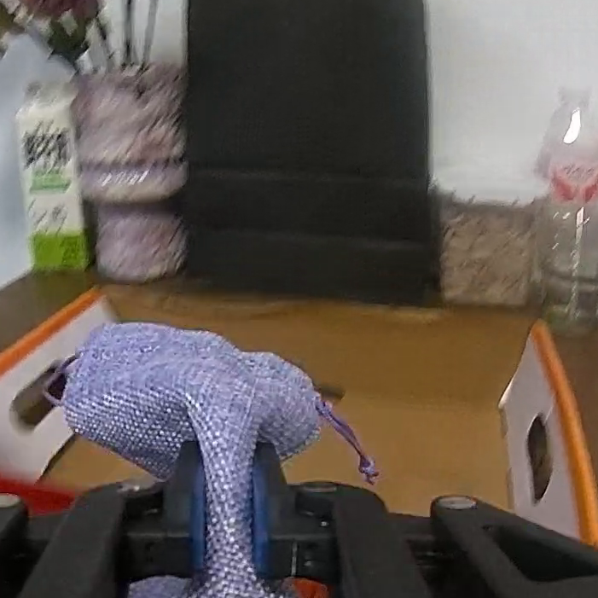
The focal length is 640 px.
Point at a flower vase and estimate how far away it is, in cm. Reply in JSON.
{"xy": [128, 115], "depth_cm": 66.1}
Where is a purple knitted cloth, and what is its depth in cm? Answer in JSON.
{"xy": [147, 389], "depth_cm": 14.0}
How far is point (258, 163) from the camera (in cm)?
64.6
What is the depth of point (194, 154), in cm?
66.6
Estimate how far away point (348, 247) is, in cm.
63.6
